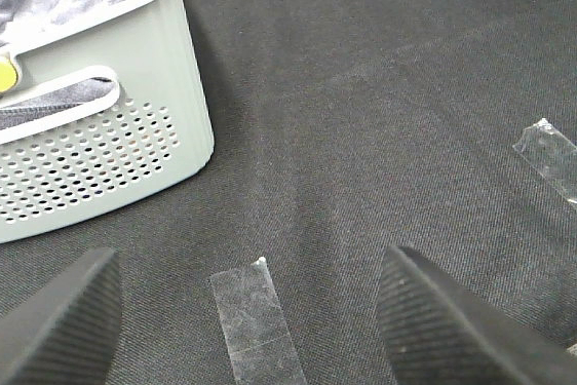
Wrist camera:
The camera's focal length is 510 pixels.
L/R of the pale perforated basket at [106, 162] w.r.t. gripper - Left
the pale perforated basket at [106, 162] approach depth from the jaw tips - 10 inches
